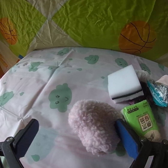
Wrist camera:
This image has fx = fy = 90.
Input: What's the camera depth reading for the cloud-print tablecloth at (x=26, y=96)?
Output: 168 millimeters
Input: please estimate depth for the green tissue pack at (x=143, y=121)
Output: 97 millimeters
Input: Between the white sponge at (x=124, y=84) and pixel (x=67, y=35), which is further from where the shot was taken?
Output: pixel (x=67, y=35)
Input: Let me know the depth of pixel (x=57, y=100).
Output: 162 millimeters
Input: how far away is pixel (x=67, y=35) from the white sponge at (x=124, y=84)
Output: 269 millimeters
Input: How far would I have to move to get from the green tissue pack at (x=143, y=121) to the cloud-print tablecloth at (x=26, y=96) in a straight line?
Output: 216 millimeters
Input: How far is pixel (x=65, y=54) to pixel (x=38, y=47)?
Output: 156 millimeters
